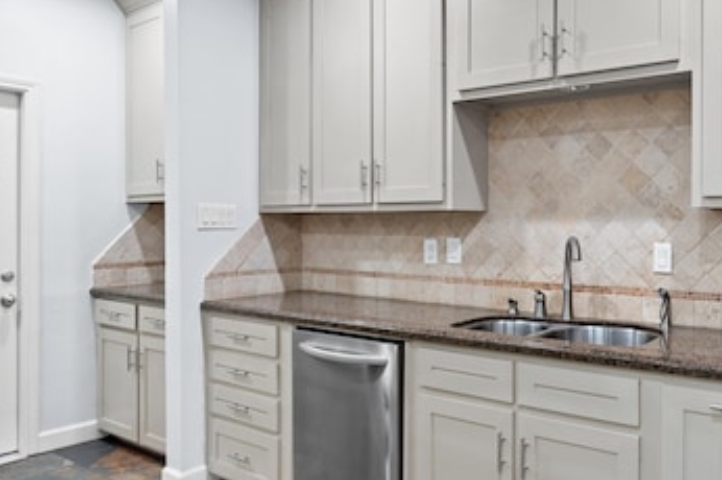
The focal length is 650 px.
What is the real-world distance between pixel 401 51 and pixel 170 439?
2.17 meters

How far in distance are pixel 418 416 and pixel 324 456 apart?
562mm

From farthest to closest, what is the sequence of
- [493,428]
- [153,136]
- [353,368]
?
[153,136] → [353,368] → [493,428]

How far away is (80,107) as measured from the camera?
4.22 m

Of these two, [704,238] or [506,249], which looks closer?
[704,238]

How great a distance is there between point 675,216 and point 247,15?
244 cm

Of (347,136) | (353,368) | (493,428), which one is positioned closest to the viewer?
(493,428)

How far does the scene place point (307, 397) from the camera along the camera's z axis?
2865 millimetres

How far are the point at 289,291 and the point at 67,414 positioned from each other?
5.02 ft

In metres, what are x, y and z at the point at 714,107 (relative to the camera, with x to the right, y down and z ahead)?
(1.14, -0.43, 1.93)

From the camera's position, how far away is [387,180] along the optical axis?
2986mm

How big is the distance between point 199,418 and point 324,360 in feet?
3.21

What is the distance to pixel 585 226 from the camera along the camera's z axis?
258 cm

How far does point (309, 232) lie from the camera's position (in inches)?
152

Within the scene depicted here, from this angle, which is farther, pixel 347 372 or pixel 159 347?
pixel 159 347

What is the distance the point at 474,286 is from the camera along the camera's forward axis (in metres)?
3.00

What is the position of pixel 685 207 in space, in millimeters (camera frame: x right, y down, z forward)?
(1224, -122, 2275)

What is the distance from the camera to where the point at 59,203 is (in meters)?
4.14

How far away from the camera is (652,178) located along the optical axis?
2374mm

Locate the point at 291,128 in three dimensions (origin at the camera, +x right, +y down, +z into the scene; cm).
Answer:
(-34, -58, 345)

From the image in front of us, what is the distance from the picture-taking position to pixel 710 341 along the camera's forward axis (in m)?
1.98

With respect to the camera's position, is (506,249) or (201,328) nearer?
(506,249)

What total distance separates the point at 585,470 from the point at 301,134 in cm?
215
